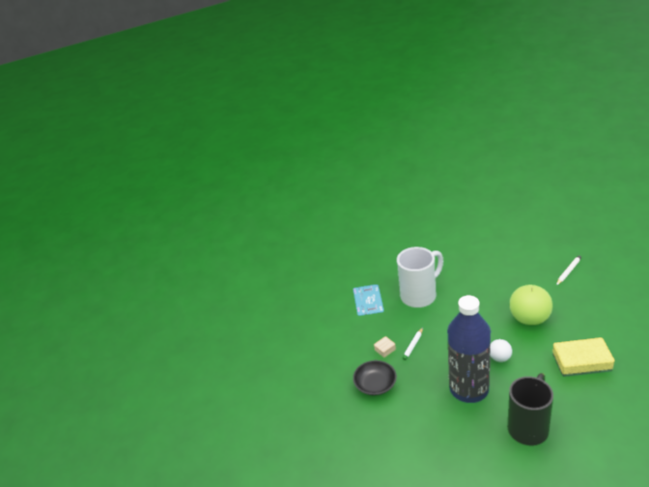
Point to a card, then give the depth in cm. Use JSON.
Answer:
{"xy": [368, 300], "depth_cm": 132.5}

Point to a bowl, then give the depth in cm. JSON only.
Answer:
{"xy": [375, 377], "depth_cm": 115.2}

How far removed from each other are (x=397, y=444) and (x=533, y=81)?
144.2cm

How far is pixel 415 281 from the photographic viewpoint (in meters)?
1.245

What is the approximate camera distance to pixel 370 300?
4.337ft

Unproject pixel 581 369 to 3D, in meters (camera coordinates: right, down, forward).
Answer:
(0.449, 0.220, 1.089)

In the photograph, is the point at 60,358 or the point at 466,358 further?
the point at 60,358

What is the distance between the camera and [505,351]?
1121 millimetres

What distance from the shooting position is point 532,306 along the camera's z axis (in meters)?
1.163

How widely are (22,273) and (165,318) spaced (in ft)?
1.631

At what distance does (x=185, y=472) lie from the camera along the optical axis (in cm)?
104.8

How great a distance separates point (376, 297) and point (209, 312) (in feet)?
1.226

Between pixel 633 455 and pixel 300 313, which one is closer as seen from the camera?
pixel 633 455

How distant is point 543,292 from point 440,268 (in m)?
0.220

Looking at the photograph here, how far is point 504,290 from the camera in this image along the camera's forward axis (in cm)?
129.2

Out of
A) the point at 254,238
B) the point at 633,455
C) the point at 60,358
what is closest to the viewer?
the point at 633,455

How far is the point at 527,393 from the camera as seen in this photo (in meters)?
1.019

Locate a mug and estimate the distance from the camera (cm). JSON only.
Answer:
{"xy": [525, 418], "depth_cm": 96.5}

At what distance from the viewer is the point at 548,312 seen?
1.171 m

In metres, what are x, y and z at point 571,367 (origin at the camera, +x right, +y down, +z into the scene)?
(0.429, 0.216, 1.085)
